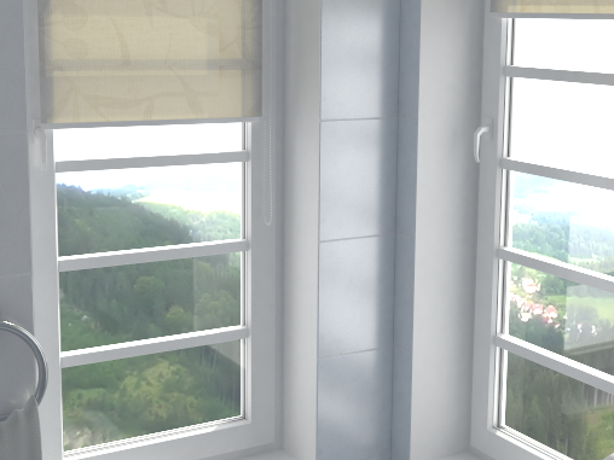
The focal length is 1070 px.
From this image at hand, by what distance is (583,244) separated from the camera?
2.68m

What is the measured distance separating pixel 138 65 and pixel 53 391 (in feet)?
2.84

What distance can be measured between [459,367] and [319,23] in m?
1.08

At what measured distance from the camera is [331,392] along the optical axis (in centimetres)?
305

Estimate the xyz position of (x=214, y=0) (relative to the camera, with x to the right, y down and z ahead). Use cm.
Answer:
(-24, -61, 286)

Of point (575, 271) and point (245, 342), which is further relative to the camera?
point (245, 342)

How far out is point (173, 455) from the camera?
3.06 metres

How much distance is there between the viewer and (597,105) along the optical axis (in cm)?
258

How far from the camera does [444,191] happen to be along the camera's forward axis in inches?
118

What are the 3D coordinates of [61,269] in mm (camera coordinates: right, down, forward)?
(-622, 100, 2821)

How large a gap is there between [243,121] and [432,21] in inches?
23.0

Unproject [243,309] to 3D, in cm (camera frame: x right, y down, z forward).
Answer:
(-18, 23, 310)

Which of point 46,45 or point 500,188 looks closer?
point 46,45

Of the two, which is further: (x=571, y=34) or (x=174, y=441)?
(x=174, y=441)

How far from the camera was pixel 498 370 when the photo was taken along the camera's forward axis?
3034 millimetres

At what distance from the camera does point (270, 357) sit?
3.15 m

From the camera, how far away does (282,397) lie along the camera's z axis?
322 cm

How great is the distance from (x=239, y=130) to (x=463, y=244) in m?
0.71

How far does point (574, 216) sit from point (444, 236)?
1.46 feet

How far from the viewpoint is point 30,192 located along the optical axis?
2738 mm

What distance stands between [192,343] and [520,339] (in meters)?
0.91
